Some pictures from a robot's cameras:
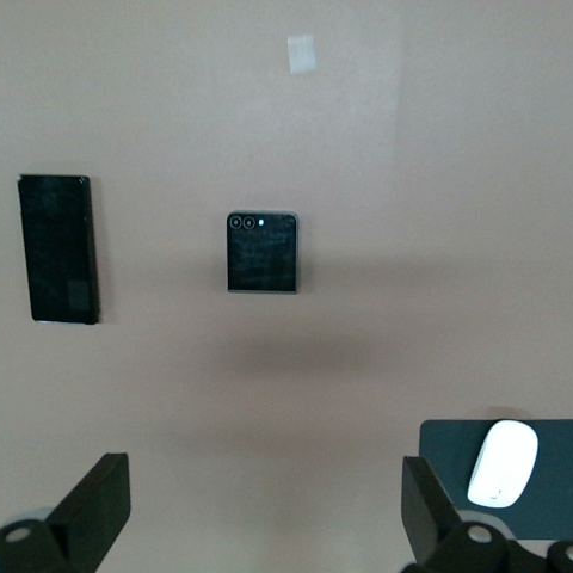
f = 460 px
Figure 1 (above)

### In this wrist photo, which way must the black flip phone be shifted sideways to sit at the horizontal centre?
Right

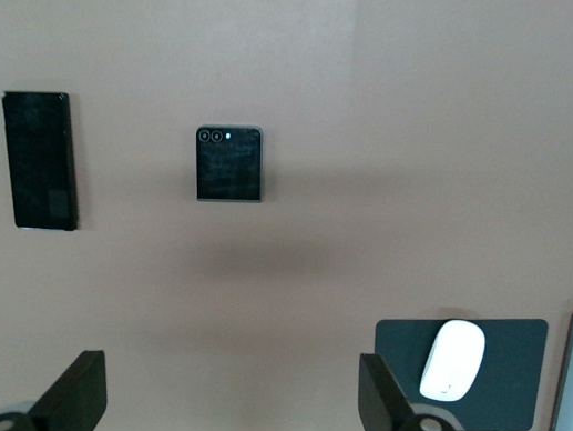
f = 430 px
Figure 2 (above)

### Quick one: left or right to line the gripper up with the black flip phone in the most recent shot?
Left

